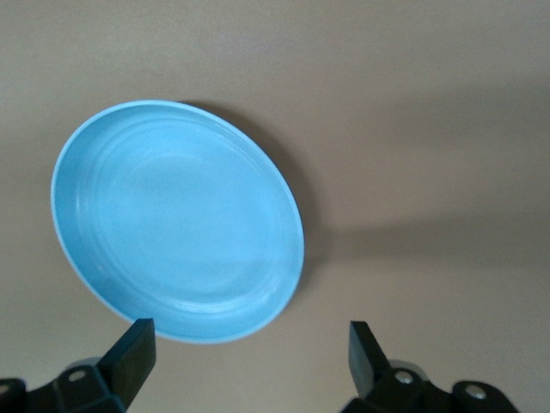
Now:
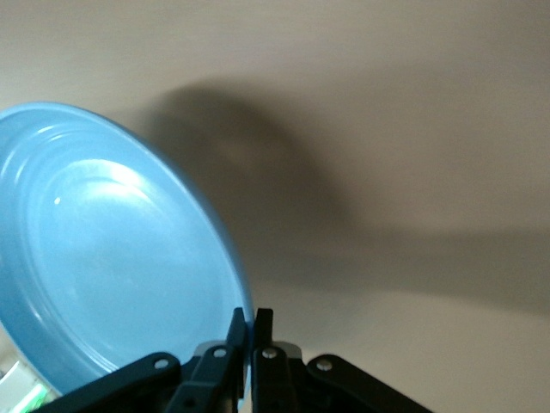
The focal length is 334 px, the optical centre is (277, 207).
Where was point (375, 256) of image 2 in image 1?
[306, 219]
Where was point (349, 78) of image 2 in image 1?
[288, 84]
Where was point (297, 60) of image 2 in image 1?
[251, 70]
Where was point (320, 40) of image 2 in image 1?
[269, 57]
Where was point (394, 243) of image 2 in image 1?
[320, 206]
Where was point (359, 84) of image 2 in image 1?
[295, 89]
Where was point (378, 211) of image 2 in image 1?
[308, 181]
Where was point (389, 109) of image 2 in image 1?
[315, 106]
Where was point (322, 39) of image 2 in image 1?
[270, 57]
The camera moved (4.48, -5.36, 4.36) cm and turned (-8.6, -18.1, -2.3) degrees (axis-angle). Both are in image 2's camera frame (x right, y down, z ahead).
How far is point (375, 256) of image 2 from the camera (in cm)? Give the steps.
In image 1: (306, 219)
Lens distortion: small
With the camera's turn undone = (306, 219) rotated by (8.6, 18.1, 2.3) degrees = (420, 171)
Disparity in y = 171 - 256 = -85 px
Pixels from centre = 171 - 207 = -36 px
Depth = (focal length × move down - pixels from centre × move ahead) / disparity = (334 × (-5.36) - (-36) × 4.36) / (-85) = (-1790.24 - (-156.96)) / (-85) = -1633.28 / (-85) = 19.2 cm
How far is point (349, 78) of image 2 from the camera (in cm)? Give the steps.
In image 1: (288, 84)
Lens distortion: small
With the camera's turn undone = (288, 84) rotated by (8.6, 18.1, 2.3) degrees = (411, 15)
Disparity in y = 15 - 78 = -63 px
Pixels from centre = 15 - 207 = -192 px
Depth = (focal length × move down - pixels from centre × move ahead) / disparity = (334 × (-5.36) - (-192) × 4.36) / (-63) = (-1790.24 - (-837.12)) / (-63) = -953.12 / (-63) = 15.1 cm
